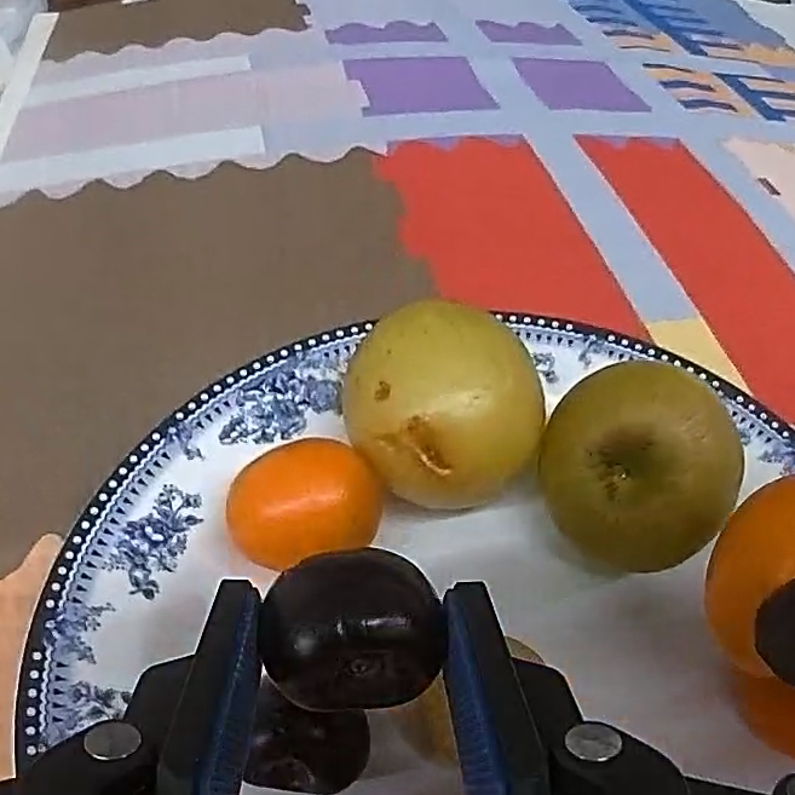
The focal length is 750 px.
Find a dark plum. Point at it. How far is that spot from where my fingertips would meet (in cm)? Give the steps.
Where the fingertips would meet: at (350, 609), depth ~ 13.1 cm
Dark plum: at (349, 627), depth ~ 10.9 cm
Forward = object depth - fingertip depth = 10.9 - 13.1 = -2.2 cm
Right of the fingertips ~ 0.0 cm
Down from the fingertips ~ -0.3 cm
Straight-line distance = sqrt(forward**2 + right**2 + down**2) = sqrt((-2.2)**2 + 0.0**2 + (-0.3)**2) = 2.2 cm
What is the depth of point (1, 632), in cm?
16.1
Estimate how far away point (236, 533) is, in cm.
16.1
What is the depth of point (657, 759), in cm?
7.2
